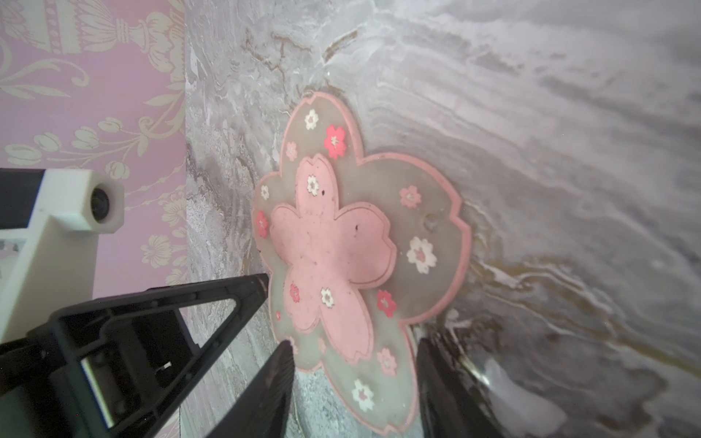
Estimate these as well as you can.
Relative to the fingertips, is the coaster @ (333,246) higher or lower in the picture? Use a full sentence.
The coaster @ (333,246) is higher in the picture.

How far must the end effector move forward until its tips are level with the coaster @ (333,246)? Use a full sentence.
In the gripper's forward direction, the gap from the tips to the coaster @ (333,246) measures 43 mm.

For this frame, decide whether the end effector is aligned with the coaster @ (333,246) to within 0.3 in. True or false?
false

